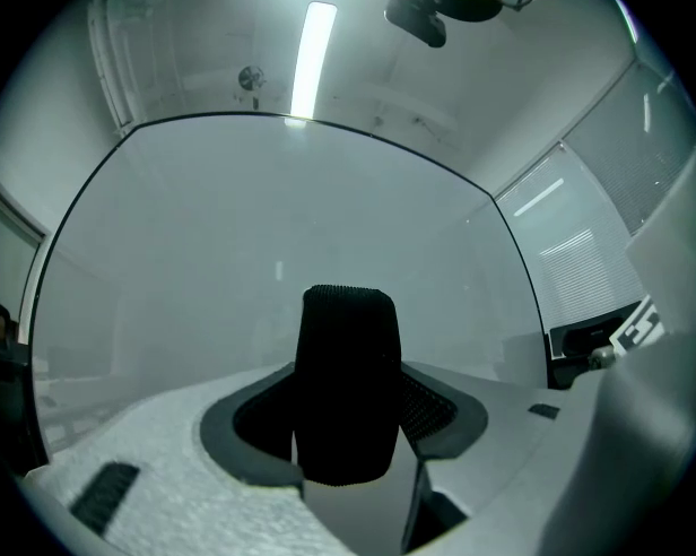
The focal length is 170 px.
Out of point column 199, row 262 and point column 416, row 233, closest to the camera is point column 199, row 262.
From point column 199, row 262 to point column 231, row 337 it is 8.1 cm.
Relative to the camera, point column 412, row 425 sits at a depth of 6.3 cm.
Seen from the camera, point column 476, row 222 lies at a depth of 35.3 cm.
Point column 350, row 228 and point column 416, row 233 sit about 10.9 cm from each other.
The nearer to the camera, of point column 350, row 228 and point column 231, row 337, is point column 231, row 337.
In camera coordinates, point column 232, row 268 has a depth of 14.5 cm.
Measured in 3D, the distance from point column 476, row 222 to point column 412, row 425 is 45.6 cm.
